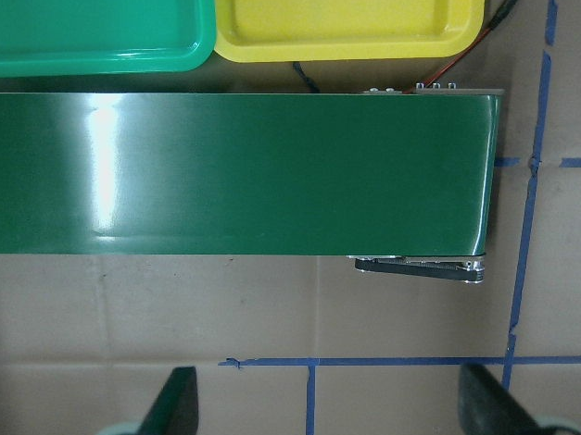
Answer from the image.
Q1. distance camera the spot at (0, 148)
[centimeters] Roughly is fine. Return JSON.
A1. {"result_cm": 38}

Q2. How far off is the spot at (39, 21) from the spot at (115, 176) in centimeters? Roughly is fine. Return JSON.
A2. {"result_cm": 18}

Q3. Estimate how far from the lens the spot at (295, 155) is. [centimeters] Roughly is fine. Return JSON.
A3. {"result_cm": 39}

